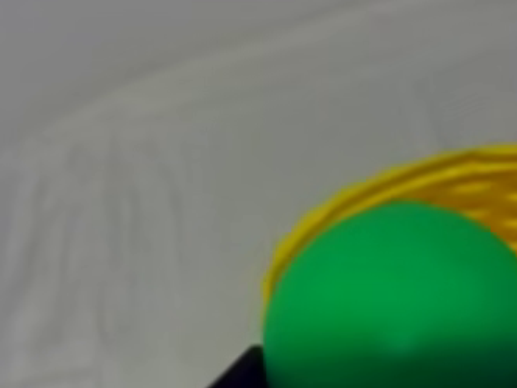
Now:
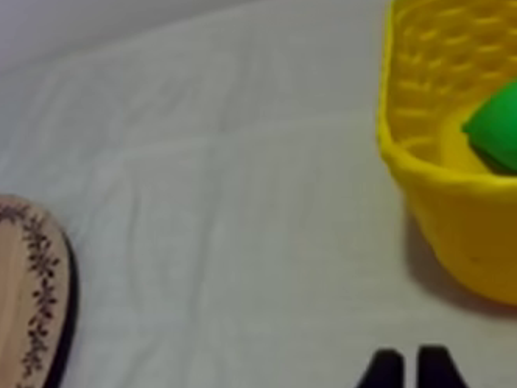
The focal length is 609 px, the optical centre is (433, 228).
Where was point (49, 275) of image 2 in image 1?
out of view
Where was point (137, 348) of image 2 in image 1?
out of view
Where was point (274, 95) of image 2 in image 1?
[159, 275]
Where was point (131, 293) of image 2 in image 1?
out of view
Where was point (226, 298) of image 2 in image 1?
out of view
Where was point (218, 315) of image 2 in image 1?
out of view
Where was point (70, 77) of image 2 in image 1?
out of view
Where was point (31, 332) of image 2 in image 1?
out of view
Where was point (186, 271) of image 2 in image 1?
out of view
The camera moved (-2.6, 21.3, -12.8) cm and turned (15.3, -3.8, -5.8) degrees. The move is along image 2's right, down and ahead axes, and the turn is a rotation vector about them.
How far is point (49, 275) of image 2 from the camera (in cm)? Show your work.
In image 1: out of view, so can't triangulate
Depth ≈ 33.4 cm
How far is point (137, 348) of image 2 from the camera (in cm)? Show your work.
In image 1: out of view, so can't triangulate
Depth ≈ 31.0 cm
